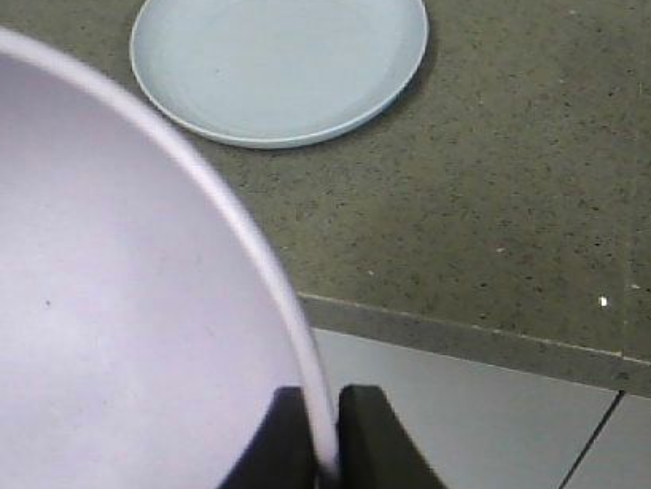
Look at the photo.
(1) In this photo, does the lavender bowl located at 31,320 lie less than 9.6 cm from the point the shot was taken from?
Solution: No.
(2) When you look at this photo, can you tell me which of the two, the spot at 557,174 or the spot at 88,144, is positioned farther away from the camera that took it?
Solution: spot at 557,174
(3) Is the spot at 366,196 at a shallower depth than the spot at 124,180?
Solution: No.
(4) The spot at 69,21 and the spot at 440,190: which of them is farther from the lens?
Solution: spot at 69,21
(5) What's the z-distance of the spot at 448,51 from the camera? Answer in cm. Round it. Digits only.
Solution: 61
